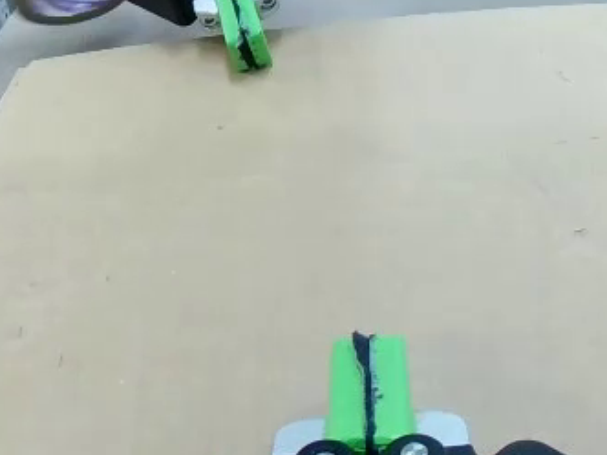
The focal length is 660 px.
The estimated depth of the spot at pixel (154, 351) from the camera is 0.18 metres.
Along the camera's viewing axis, the spot at pixel (300, 245) is 0.21 metres out.
The range from the camera to the spot at pixel (59, 433) is 0.16 metres.
